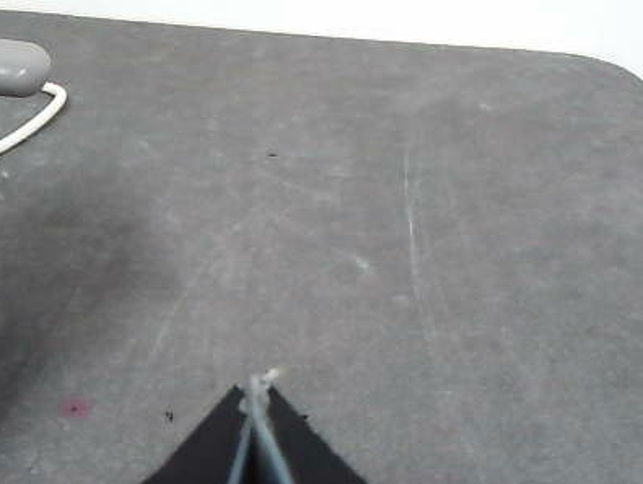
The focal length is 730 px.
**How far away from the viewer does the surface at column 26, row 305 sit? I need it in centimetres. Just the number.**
33.5

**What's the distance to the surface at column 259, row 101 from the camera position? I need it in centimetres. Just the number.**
58.9

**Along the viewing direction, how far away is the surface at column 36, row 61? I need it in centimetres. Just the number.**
24.3

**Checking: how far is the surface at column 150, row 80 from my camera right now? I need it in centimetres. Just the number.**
59.8

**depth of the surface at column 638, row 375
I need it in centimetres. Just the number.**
35.3

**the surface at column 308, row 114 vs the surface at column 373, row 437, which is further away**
surface at column 308, row 114

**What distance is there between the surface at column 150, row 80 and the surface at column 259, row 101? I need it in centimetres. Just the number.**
9.4

